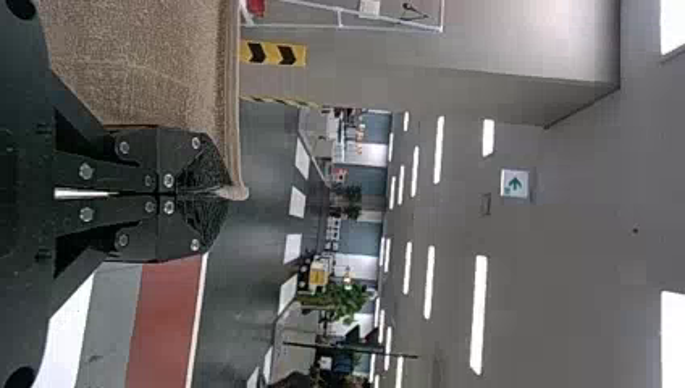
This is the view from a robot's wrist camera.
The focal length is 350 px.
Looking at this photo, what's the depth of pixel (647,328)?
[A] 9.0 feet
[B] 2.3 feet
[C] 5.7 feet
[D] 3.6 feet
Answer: C
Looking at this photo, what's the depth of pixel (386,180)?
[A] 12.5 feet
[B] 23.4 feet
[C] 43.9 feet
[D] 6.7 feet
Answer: C
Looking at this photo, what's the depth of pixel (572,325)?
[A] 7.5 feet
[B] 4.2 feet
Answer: A
